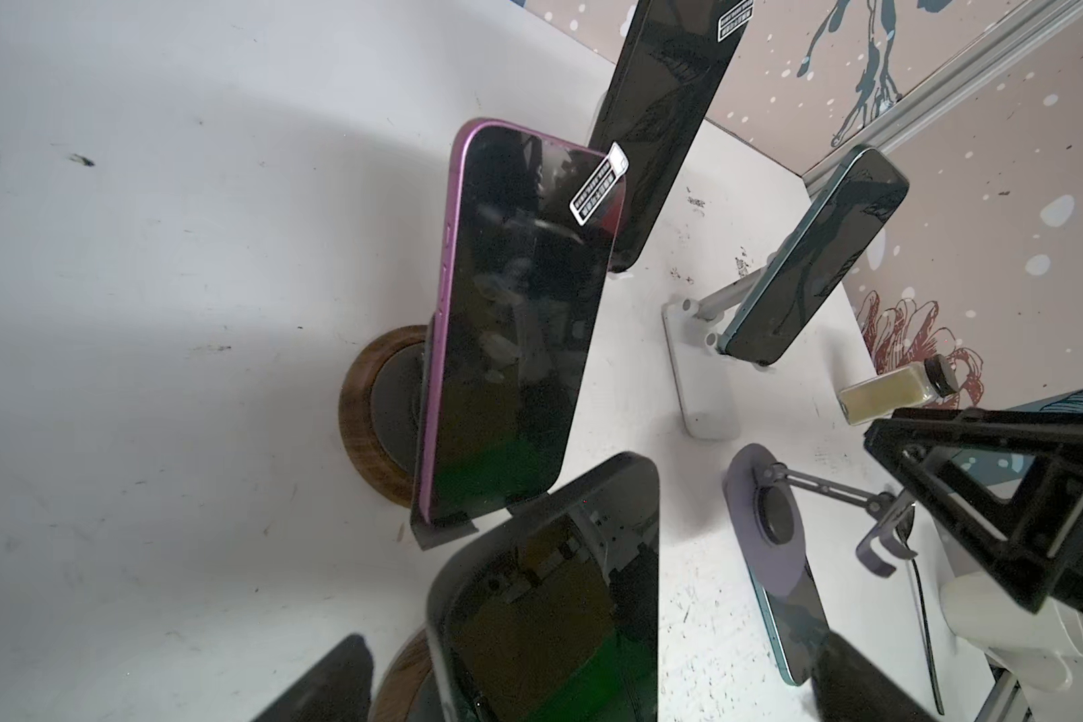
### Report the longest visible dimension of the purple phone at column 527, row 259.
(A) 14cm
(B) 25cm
A

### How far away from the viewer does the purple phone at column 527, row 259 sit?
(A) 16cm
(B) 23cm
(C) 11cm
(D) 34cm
A

